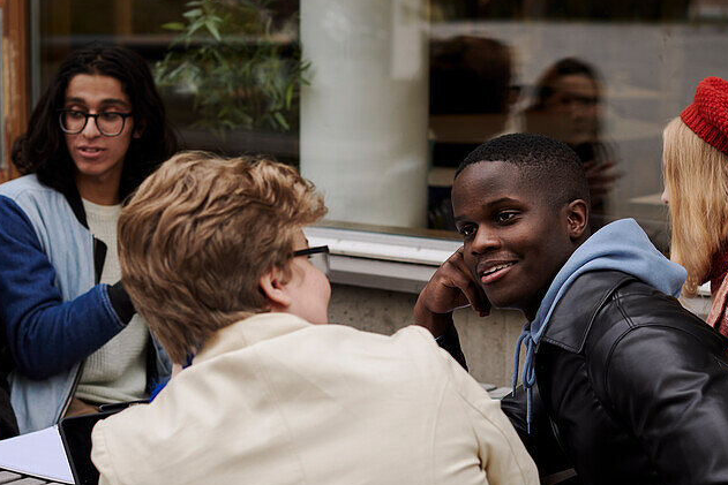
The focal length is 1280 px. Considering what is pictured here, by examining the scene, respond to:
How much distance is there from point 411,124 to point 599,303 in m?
3.12

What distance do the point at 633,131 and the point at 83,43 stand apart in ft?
10.4

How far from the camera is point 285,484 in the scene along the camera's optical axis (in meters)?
1.60

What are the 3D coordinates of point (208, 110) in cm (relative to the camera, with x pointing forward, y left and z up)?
(516, 63, 53)

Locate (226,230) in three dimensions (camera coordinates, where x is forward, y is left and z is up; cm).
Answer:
(173, 19, 2)

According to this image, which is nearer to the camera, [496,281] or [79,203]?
[496,281]

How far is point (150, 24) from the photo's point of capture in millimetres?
5443

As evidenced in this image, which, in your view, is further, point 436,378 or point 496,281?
point 496,281

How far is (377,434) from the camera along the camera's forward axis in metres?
1.63

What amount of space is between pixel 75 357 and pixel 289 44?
80.2 inches

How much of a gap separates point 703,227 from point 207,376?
1.52 metres

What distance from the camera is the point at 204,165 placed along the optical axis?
5.90 ft

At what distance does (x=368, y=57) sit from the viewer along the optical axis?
5.02 m

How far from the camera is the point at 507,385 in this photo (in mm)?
4113

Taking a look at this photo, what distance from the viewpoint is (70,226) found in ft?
11.7

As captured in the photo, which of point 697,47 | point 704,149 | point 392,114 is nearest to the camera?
point 704,149

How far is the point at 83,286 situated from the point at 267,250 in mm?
1944

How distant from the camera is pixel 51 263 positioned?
352 centimetres

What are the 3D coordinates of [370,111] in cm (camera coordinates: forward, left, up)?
(501, -3, 51)

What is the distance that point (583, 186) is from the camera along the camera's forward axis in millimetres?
2381

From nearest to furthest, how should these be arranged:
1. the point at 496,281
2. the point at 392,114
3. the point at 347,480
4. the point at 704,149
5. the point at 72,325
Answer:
the point at 347,480
the point at 496,281
the point at 704,149
the point at 72,325
the point at 392,114

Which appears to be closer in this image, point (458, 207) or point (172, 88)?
point (458, 207)

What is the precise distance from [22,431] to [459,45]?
2.96m
